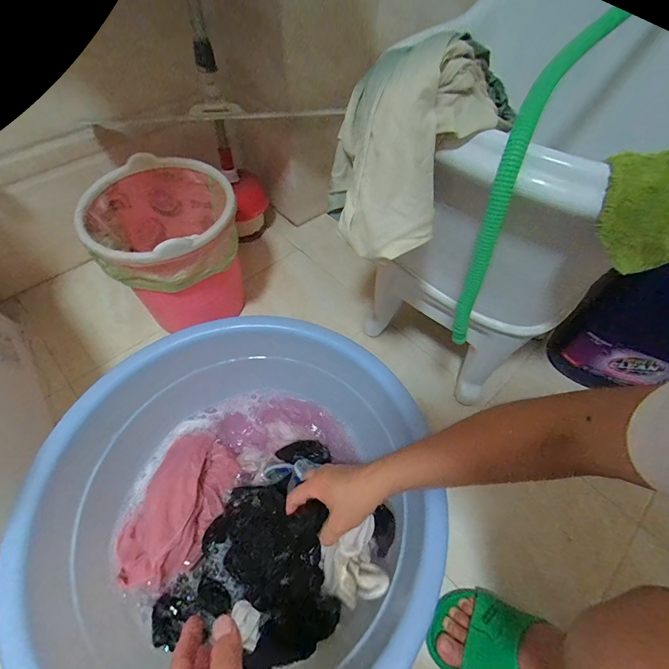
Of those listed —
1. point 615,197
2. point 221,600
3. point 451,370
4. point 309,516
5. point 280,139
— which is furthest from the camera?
point 280,139

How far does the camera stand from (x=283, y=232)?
0.982 meters

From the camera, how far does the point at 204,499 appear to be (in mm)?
558

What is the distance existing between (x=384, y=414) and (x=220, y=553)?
31.2cm

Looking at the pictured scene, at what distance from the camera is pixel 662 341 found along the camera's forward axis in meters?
0.608

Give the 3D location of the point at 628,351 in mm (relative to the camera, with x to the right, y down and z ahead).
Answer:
(521, 30, 634)

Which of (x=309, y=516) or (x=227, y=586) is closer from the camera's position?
(x=309, y=516)

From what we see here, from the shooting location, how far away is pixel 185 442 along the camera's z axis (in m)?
0.598

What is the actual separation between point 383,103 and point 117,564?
0.660 meters

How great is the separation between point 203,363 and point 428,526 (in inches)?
15.69

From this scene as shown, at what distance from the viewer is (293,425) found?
2.107 ft

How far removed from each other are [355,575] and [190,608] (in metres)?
0.238

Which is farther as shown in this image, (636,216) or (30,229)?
(30,229)

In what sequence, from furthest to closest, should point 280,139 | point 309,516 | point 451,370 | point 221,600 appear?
point 280,139 → point 451,370 → point 221,600 → point 309,516

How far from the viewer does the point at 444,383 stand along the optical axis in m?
0.736

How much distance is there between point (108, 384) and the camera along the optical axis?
505 millimetres

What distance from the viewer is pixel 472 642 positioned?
0.477 m

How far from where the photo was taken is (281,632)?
467 millimetres

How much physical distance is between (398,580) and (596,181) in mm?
449

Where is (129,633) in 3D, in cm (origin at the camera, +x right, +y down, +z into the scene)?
(-25.1, 36.6, 43.8)

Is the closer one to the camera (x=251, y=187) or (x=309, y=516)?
(x=309, y=516)

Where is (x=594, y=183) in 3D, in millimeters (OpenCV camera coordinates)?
(223, -129, 306)
